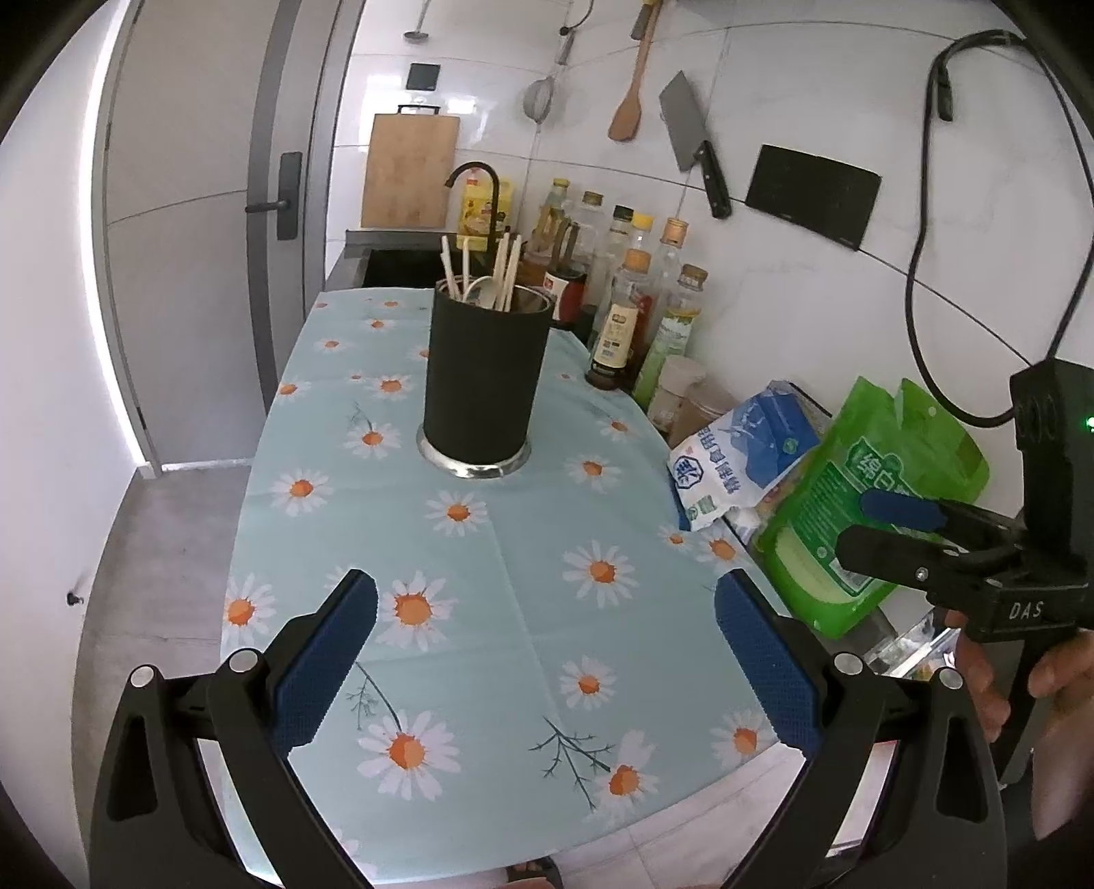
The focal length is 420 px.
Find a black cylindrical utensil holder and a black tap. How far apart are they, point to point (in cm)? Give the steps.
Black cylindrical utensil holder: at (484, 353), depth ≈ 33.2 cm
Black tap: at (472, 165), depth ≈ 88.6 cm
Gap in the image plane ≈ 68.3 cm
Depth gap = 88.6 − 33.2 = 55.4 cm
Distance = √(gap in the image plane² + depth gap²) = √(68.3² + 55.4²) = 87.9 cm
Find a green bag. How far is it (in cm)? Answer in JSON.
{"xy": [887, 442], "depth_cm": 27.3}
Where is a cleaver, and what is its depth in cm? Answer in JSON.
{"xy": [682, 112], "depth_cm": 46.1}
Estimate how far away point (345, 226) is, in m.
1.030
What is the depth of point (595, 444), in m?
0.487
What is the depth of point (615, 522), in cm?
39.4
